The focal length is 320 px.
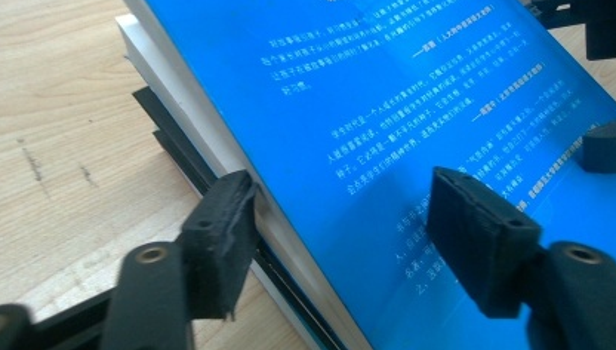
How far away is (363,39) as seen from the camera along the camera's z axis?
142 millimetres

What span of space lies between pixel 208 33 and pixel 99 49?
0.17m

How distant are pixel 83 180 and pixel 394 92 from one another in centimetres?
17.8

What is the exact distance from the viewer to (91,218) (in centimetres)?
17.8

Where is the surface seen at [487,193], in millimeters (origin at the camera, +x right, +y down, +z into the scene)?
(46, 5, 82)

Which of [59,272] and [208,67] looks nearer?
[208,67]

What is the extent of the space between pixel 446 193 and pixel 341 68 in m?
0.07

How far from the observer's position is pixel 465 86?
155mm

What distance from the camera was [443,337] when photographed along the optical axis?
0.09 meters

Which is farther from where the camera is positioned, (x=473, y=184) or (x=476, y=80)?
(x=476, y=80)

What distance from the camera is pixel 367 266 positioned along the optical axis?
0.11 m

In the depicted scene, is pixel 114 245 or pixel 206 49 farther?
pixel 114 245

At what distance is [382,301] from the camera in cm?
10.7

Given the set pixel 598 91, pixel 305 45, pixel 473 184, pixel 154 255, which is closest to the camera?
pixel 154 255

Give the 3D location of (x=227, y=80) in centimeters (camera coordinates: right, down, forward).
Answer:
(-2.4, -2.8, 9.4)

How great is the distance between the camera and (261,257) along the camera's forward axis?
148mm

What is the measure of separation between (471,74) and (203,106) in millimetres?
131

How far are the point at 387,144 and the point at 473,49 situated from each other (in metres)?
0.08

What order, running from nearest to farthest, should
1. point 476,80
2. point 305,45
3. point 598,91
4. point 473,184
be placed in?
point 473,184 < point 305,45 < point 476,80 < point 598,91

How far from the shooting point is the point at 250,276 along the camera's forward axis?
0.609 feet

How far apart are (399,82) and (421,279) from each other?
3.31 inches

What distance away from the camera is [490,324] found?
0.10 metres

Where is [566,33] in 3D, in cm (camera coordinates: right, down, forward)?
(29.8, -16.3, 36.7)
